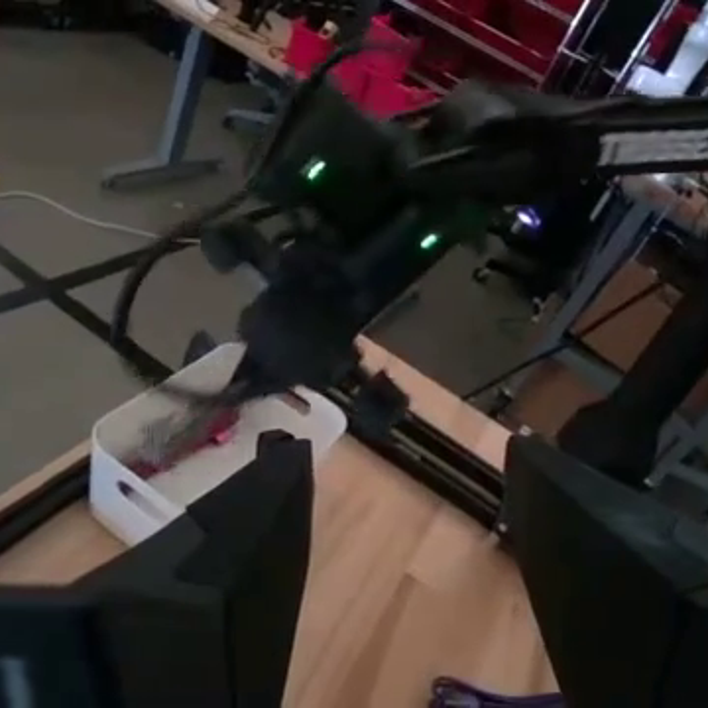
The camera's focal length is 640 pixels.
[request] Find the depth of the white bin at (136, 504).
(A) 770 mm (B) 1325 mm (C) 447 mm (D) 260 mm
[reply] (C) 447 mm
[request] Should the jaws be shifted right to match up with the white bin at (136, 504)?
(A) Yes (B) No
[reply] (B) No
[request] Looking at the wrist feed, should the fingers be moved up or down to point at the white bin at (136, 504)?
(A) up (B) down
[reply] (B) down
